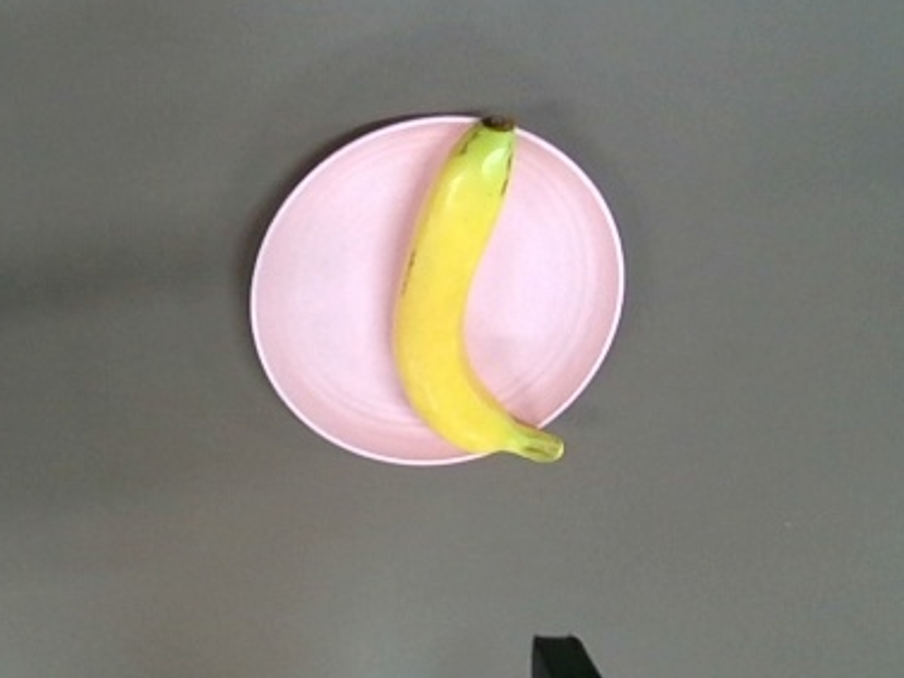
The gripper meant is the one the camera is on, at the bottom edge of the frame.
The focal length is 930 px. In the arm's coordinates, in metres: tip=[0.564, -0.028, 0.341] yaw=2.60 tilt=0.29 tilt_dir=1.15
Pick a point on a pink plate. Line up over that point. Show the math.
Pink plate: pixel (327, 303)
Where the gripper would land: (266, 174)
Offset right in the image ≈ 0.031 m
Offset up in the image ≈ -0.069 m
Image right, in the arm's axes = (cos(yaw), sin(yaw)) = (cos(2.60), sin(2.60)) = (-0.857, 0.516)
Image up, in the arm's axes = (-sin(yaw), cos(yaw)) = (-0.516, -0.857)
Move = offset right × image right + offset up × image up = 0.031 × (-0.857, 0.516) + (-0.069) × (-0.516, -0.857) = (0.009, 0.075) m
Goal = tip + move = (0.564, -0.028) + (0.009, 0.075) = (0.573, 0.047) m
Distance to move = √(0.009² + 0.075²) = 0.076 m
Already lined up (within 0.02 m)? 0.076 ≥ 0.02, so no
